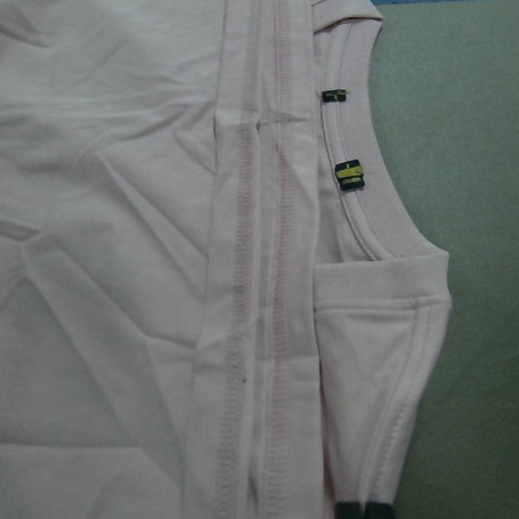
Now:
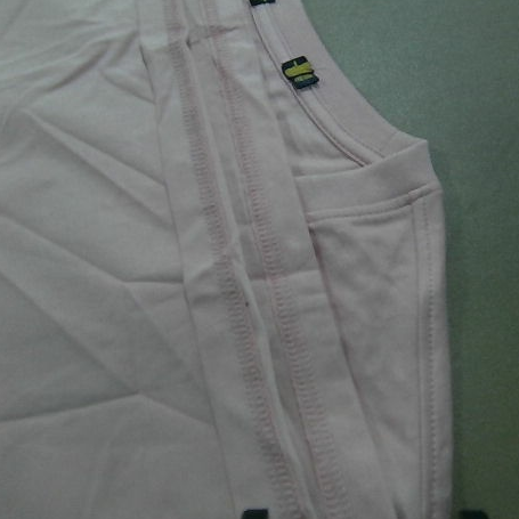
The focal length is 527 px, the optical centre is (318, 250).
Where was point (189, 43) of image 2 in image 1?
[259, 126]
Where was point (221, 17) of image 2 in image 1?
[293, 106]
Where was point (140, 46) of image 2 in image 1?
[214, 117]
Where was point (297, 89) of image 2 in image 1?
[343, 190]
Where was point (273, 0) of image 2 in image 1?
[343, 99]
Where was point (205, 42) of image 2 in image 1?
[273, 127]
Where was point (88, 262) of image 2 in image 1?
[122, 313]
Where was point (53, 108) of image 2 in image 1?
[124, 157]
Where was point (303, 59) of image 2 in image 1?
[357, 163]
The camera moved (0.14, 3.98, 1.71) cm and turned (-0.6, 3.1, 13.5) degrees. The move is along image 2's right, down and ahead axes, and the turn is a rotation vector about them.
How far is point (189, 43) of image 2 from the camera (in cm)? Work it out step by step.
In image 1: (259, 126)
Lens distortion: small
With the camera's turn undone = (259, 126) rotated by (0.6, -3.1, -13.5) degrees = (202, 140)
Disparity in y = 140 − 43 = 97 px
Pixels from centre = 140 − 250 = -110 px
Depth = (focal length × move down − pixels from centre × move ahead) / disparity = (527 × 3.98 − (-110) × 1.71) / 97 = (2097.46 − (-188.1)) / 97 = 2285.56 / 97 = 23.6 cm
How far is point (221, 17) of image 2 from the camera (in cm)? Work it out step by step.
In image 1: (293, 106)
Lens distortion: small
With the camera's turn undone = (293, 106) rotated by (0.6, -3.1, -13.5) degrees = (231, 113)
Disparity in y = 113 − 17 = 96 px
Pixels from centre = 113 − 250 = -137 px
Depth = (focal length × move down − pixels from centre × move ahead) / disparity = (527 × 3.98 − (-137) × 1.71) / 96 = (2097.46 − (-234.27)) / 96 = 2331.73 / 96 = 24.3 cm
